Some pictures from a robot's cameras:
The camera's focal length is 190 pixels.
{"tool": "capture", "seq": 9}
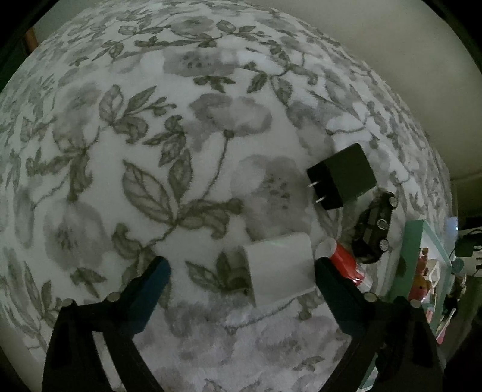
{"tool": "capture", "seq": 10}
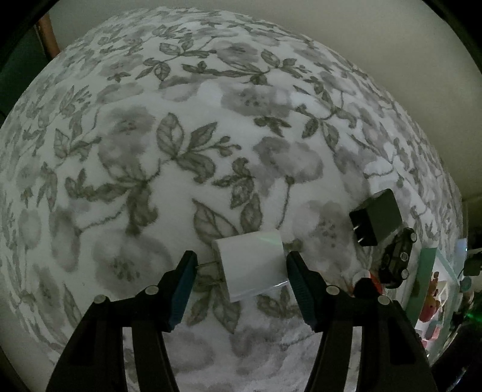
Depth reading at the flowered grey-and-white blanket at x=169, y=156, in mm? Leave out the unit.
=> 145
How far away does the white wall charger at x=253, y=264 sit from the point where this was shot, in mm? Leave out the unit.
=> 110
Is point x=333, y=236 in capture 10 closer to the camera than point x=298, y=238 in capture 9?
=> No.
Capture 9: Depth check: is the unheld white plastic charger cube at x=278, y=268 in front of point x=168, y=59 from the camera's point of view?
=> Yes.
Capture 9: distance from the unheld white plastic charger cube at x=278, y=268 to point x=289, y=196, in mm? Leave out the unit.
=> 59
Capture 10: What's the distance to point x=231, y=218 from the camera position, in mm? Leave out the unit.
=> 143
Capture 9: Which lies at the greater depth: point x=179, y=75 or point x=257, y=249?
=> point x=179, y=75
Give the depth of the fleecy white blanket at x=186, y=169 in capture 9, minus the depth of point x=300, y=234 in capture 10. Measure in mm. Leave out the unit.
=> -23
